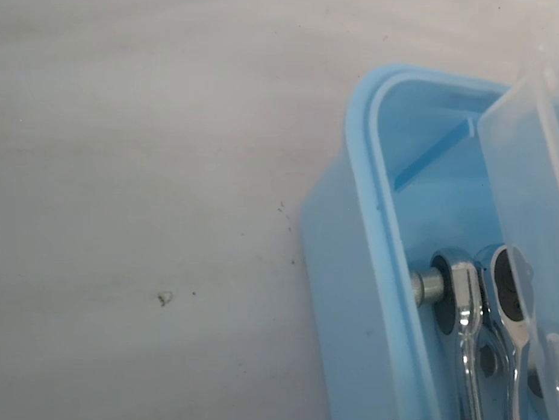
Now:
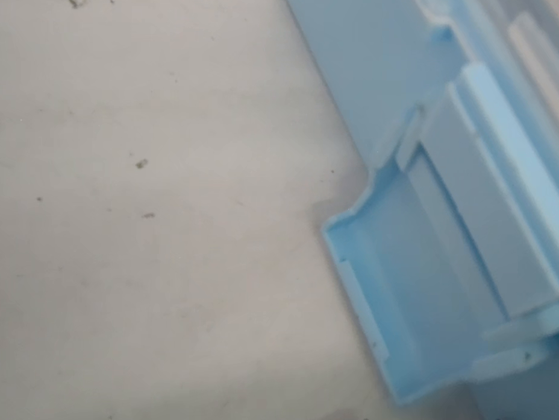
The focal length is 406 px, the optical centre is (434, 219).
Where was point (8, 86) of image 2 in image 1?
[109, 400]
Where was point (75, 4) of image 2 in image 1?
[164, 299]
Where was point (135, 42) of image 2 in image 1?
[212, 333]
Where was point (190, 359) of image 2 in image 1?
out of view
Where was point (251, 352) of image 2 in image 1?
out of view
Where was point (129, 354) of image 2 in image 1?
out of view
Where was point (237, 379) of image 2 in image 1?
out of view
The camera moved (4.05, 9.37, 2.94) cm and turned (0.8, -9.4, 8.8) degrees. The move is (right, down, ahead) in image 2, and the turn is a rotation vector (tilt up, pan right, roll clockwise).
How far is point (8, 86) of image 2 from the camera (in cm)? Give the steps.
In image 1: (109, 400)
Lens distortion: small, but non-square pixels can throw off triangulation
Depth ≈ 10.0 cm
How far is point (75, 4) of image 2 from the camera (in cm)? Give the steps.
In image 1: (164, 299)
Lens distortion: small, but non-square pixels can throw off triangulation
Depth ≈ 11.3 cm
